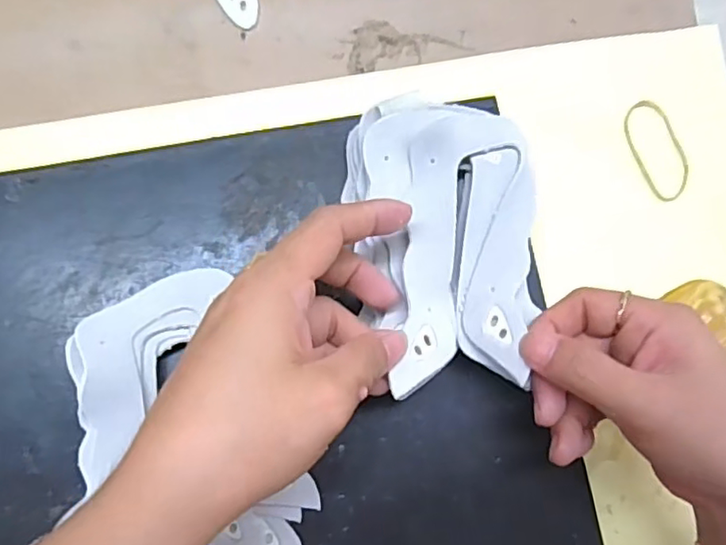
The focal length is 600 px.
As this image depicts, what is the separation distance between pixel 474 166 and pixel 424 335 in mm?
86

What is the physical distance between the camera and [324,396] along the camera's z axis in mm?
194

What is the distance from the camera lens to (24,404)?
276 millimetres

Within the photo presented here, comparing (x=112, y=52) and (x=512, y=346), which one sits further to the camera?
(x=112, y=52)

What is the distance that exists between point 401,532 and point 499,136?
0.645 feet

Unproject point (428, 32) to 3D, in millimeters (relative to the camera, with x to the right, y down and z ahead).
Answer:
(37, -132, 349)

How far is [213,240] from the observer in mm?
296

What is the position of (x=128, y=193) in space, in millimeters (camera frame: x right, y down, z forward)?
(-112, -36, 295)

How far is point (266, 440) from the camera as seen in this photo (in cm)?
18.0

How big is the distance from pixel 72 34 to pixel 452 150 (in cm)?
20.5

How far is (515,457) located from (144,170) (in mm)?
230

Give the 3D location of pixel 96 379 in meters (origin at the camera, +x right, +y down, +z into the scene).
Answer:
(-0.114, 0.047, 0.255)

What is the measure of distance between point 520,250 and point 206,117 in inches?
6.70

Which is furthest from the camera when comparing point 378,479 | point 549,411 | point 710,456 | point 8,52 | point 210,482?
point 8,52

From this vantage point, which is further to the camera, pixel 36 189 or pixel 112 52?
pixel 112 52

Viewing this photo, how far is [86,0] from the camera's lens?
13.00 inches

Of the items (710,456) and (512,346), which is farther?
(512,346)

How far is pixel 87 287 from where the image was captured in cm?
28.6

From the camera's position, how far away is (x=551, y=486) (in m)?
0.290

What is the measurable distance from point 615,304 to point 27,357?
267 millimetres

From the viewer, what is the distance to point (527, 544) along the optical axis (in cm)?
28.5

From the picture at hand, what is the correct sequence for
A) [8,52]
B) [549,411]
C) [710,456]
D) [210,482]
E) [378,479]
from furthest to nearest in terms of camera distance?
[8,52] → [378,479] → [549,411] → [710,456] → [210,482]

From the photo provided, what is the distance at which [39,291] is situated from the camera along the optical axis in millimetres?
284
